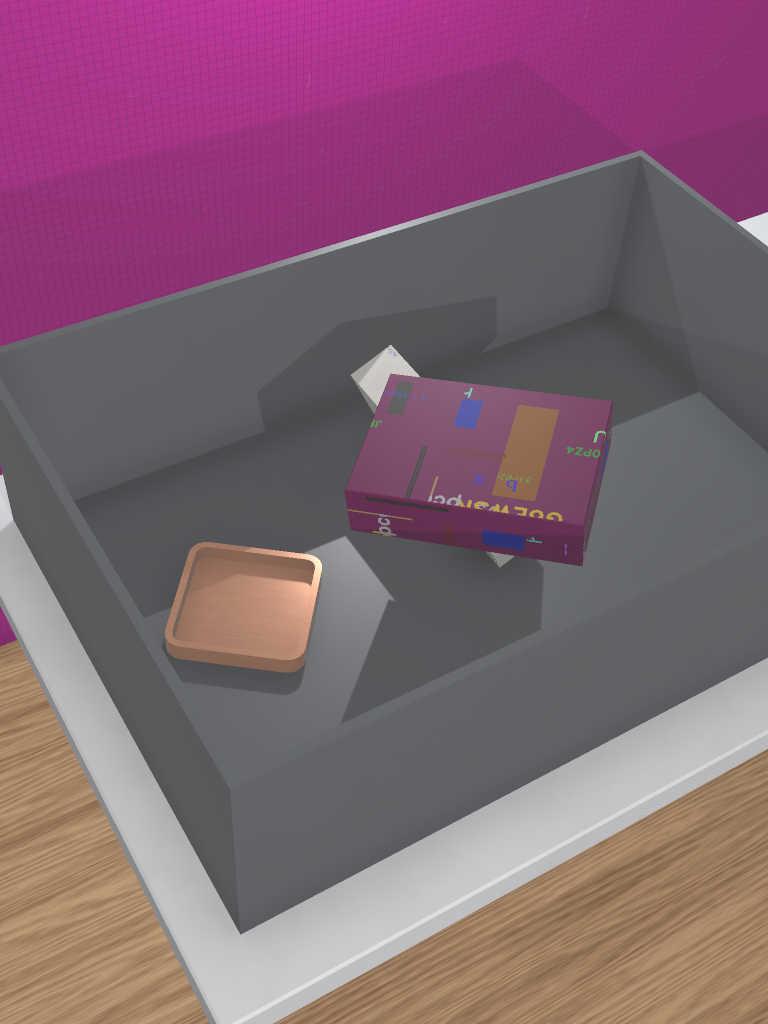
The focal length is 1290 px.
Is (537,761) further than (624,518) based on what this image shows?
No

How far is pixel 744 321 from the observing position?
1090 mm

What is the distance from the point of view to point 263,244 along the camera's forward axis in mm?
1479

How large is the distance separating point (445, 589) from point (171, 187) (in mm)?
605

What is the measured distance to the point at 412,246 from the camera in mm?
1056

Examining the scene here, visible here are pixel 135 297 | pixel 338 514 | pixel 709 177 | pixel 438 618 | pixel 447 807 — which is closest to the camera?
pixel 447 807

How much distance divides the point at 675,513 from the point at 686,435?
0.098 meters

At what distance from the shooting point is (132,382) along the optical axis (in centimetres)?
99.2

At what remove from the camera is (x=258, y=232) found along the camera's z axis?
1464mm

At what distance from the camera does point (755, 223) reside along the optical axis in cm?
137.1

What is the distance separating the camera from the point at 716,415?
3.783 ft

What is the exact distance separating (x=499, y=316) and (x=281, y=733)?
1.521 feet

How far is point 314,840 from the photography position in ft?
2.529

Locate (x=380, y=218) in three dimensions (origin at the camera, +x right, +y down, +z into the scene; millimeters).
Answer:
(-4, -351, 1548)

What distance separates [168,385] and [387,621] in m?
0.253

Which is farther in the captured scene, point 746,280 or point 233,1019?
point 746,280

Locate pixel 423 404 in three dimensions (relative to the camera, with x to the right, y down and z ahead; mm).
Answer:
(29, -78, 936)
